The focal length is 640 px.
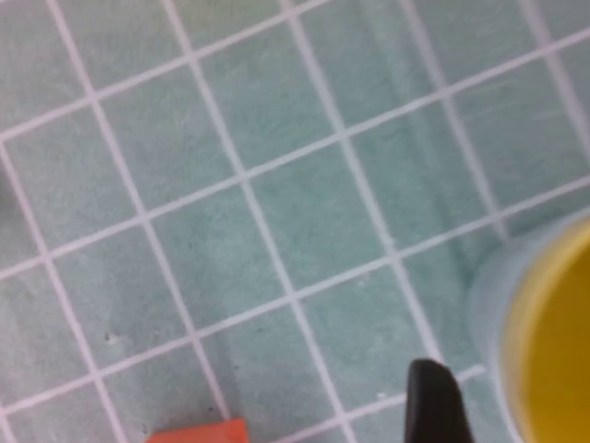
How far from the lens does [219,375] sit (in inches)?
10.02

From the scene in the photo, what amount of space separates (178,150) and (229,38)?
0.159ft

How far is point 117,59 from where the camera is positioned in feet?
0.848

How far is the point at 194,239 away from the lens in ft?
0.839

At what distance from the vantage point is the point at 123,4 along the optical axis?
0.258 meters

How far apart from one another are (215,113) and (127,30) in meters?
0.048

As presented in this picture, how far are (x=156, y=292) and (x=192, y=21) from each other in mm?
108

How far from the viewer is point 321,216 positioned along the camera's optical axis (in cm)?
25.3

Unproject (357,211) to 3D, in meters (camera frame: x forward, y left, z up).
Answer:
(0.252, -0.024, 0.004)

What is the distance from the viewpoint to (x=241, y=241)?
10.03 inches

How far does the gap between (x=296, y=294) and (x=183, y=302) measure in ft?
0.148

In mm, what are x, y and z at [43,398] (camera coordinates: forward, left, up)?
(258, 100, -71)

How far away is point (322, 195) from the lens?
253 mm

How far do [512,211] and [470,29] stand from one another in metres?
0.072

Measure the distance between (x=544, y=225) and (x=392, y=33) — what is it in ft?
0.309

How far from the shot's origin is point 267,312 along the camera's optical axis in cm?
25.4

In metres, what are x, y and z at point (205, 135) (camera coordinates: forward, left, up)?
(0.256, 0.036, 0.034)

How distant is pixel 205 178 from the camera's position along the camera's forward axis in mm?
256
